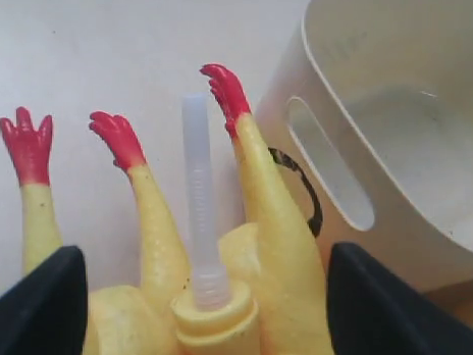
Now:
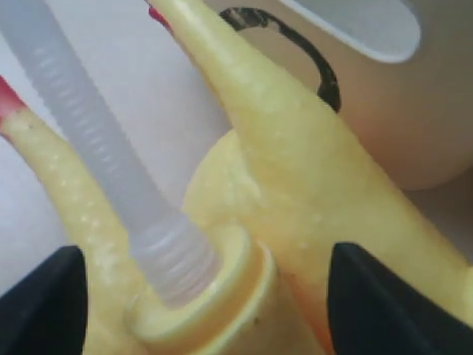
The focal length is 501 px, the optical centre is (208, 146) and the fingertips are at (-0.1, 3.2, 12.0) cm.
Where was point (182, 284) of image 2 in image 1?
[210, 300]
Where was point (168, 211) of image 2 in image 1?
[217, 262]
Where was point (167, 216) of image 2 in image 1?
[216, 264]
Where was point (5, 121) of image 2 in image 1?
[133, 168]
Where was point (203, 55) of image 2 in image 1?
[258, 179]
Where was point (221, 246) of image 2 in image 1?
[234, 289]
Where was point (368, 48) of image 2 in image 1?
[345, 214]
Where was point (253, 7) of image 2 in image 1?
[291, 158]
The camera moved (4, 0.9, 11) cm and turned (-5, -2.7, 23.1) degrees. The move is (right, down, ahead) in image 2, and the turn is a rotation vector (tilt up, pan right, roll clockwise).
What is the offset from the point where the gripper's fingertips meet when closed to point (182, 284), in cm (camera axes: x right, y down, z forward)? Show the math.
In image 1: (210, 300)
Lens distortion: small
Corrected for the turn = (210, 300) rotated by (5, 2.7, -23.1) degrees = (283, 237)
Disparity in x = 283 - 182 = 101 px
Pixels from centre = 283 - 208 = 75 px
Depth = (focal length * move right - pixels from centre * move ahead) / disparity = (501 * 4 - 75 * 11) / 101 = (2004 - 825) / 101 = 1179 / 101 = 11.7 cm
Right of the camera = (x - centre x) * depth / focal length = (182 - 208) * 11.7 / 501 = -0.6 cm
Down from the camera = (y - centre y) * depth / focal length = (284 - 146) * 11.7 / 501 = 3.2 cm
Offset = (right, down, depth) - fingertips = (-0.6, 3.2, 11.7) - (-0.1, 3.2, 12.0) = (-0.5, 0.0, -0.3) cm
Is that point where the fingertips would close? yes
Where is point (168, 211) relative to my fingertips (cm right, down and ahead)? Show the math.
In image 1: (217, 262)
Lens distortion: small
Corrected for the turn = (217, 262) rotated by (5, 2.7, -23.1) degrees = (275, 201)
Disparity in x = 275 - 168 = 107 px
Pixels from centre = 275 - 208 = 67 px
Depth = (focal length * move right - pixels from centre * move ahead) / disparity = (501 * 4 - 67 * 11) / 107 = (2004 - 737) / 107 = 1267 / 107 = 11.8 cm
Right of the camera = (x - centre x) * depth / focal length = (168 - 208) * 11.8 / 501 = -0.9 cm
Down from the camera = (y - centre y) * depth / focal length = (211 - 146) * 11.8 / 501 = 1.5 cm
Offset = (right, down, depth) - fingertips = (-0.9, 1.5, 11.8) - (-0.1, 3.2, 12.0) = (-0.8, -1.7, -0.2) cm
Is that point where the fingertips would close? maybe
